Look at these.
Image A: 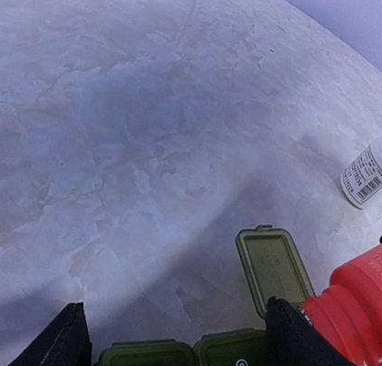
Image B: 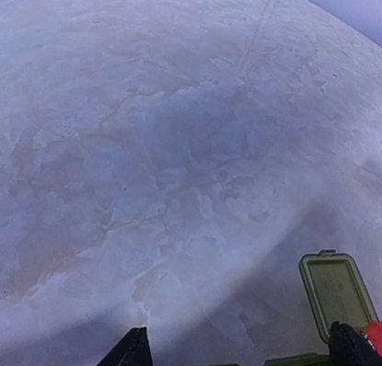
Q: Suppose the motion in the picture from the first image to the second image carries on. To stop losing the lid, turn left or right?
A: right
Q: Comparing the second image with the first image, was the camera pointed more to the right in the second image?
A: no
